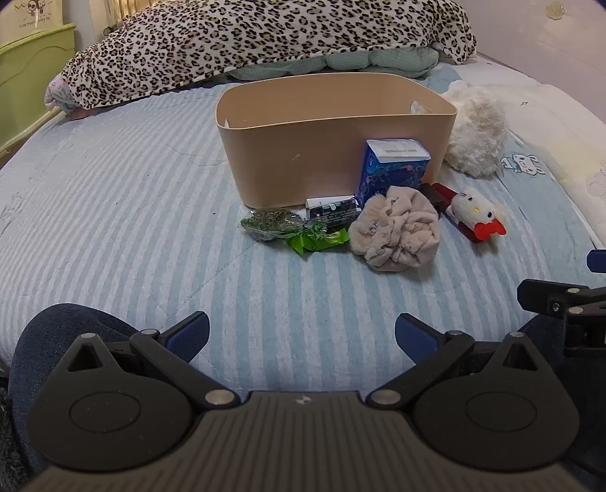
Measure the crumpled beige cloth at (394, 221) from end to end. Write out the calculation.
Real span ≈ 8.6 cm
Edge pixels: (394, 186), (394, 272)
Apparent span = 272 - 186 = 86 px
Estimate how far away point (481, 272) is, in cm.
27.5
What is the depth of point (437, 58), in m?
0.73
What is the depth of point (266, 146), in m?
0.27
